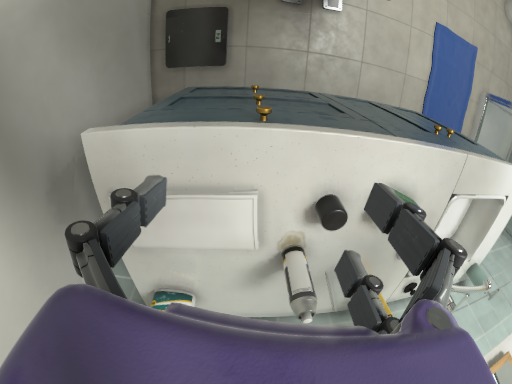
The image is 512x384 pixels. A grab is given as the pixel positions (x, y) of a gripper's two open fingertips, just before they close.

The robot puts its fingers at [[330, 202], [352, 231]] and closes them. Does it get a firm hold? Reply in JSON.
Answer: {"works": false, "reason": "finger_hits_object"}

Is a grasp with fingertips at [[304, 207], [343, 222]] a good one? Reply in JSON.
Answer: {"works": true}

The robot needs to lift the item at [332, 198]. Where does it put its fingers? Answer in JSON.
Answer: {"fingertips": [[312, 218], [346, 199]]}

